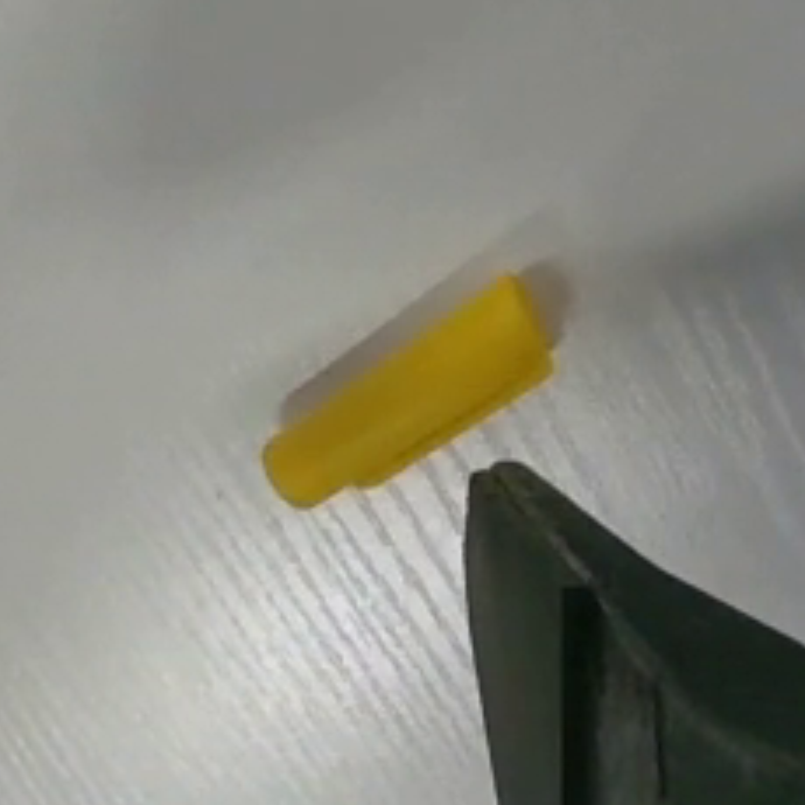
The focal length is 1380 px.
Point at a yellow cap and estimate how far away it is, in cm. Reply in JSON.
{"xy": [481, 351], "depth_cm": 16.8}
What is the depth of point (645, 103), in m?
0.161
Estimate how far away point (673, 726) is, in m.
0.076
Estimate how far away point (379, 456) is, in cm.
17.8
